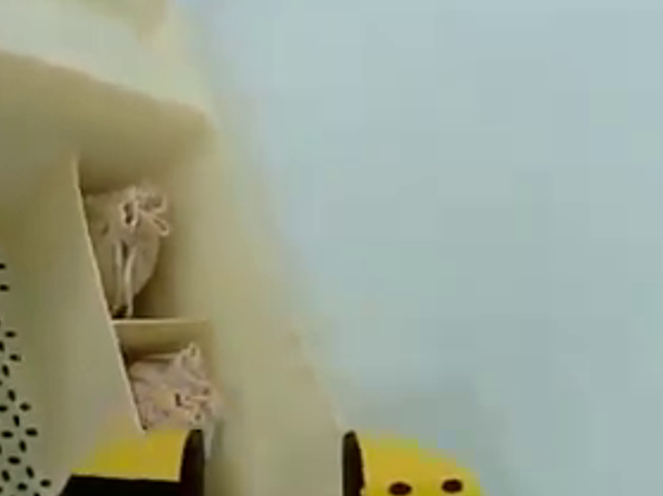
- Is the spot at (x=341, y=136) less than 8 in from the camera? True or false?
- False.
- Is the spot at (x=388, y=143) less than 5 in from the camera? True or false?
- False.
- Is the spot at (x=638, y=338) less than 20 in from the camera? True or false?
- True.
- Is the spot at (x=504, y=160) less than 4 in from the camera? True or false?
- False.
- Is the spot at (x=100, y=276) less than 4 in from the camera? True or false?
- False.
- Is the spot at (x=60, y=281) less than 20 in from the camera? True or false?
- True.
